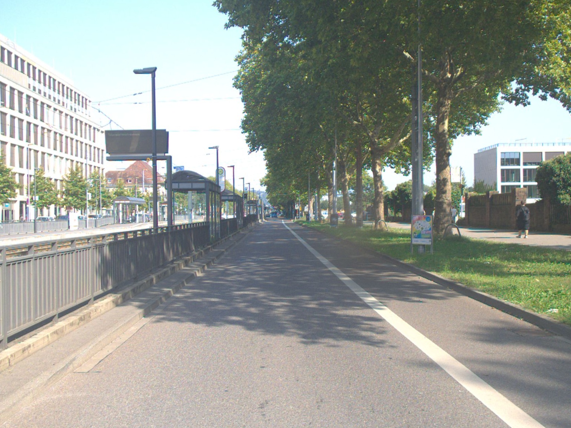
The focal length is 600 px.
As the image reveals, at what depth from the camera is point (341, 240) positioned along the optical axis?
29.6 metres

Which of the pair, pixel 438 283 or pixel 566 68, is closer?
pixel 438 283

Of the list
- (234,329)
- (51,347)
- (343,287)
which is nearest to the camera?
(51,347)

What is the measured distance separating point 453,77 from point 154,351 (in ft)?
66.6

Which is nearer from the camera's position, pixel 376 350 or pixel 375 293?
pixel 376 350

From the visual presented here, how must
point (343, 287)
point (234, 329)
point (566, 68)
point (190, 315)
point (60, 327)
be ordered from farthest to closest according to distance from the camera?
point (566, 68), point (343, 287), point (190, 315), point (234, 329), point (60, 327)

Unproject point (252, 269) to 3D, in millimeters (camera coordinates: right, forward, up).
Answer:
(-908, 16487, -1459)

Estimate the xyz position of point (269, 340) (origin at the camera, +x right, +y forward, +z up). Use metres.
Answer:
(-0.19, 7.14, -1.44)

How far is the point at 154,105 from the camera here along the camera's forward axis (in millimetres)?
14492

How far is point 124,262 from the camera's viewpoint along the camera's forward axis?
1042 centimetres

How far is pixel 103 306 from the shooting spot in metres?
8.64

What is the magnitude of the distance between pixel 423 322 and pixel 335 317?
4.17 ft

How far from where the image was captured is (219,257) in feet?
70.6

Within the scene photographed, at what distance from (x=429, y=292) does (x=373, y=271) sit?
12.5 feet

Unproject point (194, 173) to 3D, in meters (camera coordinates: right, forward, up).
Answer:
(-4.23, 27.73, 1.81)

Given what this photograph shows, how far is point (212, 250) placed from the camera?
23.5 metres

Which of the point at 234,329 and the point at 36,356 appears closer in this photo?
the point at 36,356

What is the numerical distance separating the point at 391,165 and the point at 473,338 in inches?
2442

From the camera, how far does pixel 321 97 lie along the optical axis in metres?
33.1

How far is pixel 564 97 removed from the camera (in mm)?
24261

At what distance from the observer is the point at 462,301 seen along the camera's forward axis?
9971 millimetres

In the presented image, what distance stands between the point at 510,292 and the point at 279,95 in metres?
26.9

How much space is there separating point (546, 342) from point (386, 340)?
1860mm
